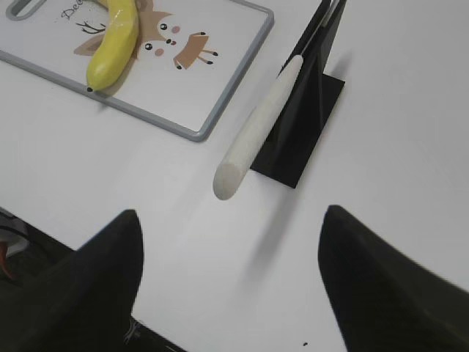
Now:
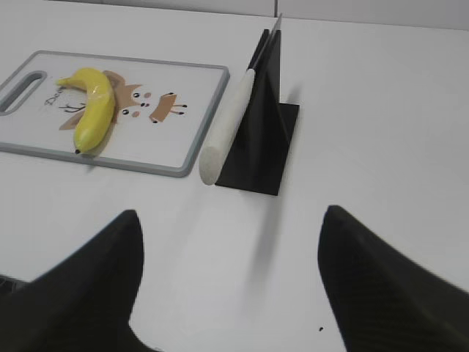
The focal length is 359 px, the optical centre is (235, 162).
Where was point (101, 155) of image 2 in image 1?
[115, 95]
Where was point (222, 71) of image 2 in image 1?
[266, 16]
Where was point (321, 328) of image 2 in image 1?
[305, 343]
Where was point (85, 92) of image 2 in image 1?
[107, 10]
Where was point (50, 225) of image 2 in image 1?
[54, 167]
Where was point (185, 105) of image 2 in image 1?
[215, 53]
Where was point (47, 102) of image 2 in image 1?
[64, 13]
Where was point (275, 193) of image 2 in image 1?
[293, 186]
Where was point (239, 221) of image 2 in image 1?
[249, 208]
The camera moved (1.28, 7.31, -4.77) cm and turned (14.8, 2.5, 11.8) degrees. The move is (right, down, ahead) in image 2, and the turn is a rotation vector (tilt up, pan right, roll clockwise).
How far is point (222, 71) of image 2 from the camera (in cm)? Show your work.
In image 1: (266, 16)
Lens distortion: small
With the camera's turn undone = (266, 16) rotated by (-14.8, -2.5, -11.8) degrees = (229, 114)
Disparity in y = 114 − 71 = 43 px
Pixels from centre = 114 − 162 = -48 px
Depth = (focal length × move down − pixels from centre × move ahead) ÷ disparity = (359 × 7.31 − (-48) × (-4.77)) ÷ 43 = (2624.29 − 228.96) ÷ 43 = 2395.33 ÷ 43 = 55.7 cm
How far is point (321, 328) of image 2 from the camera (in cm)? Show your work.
In image 1: (305, 343)
Lens distortion: small
With the camera's turn undone = (305, 343) rotated by (-14.8, -2.5, -11.8) degrees = (352, 455)
Disparity in y = 455 − 328 = 127 px
Pixels from centre = 455 − 162 = 293 px
Depth = (focal length × move down − pixels from centre × move ahead) ÷ disparity = (359 × 7.31 − 293 × (-4.77)) ÷ 127 = (2624.29 − (-1397.61)) ÷ 127 = 4021.9 ÷ 127 = 31.7 cm
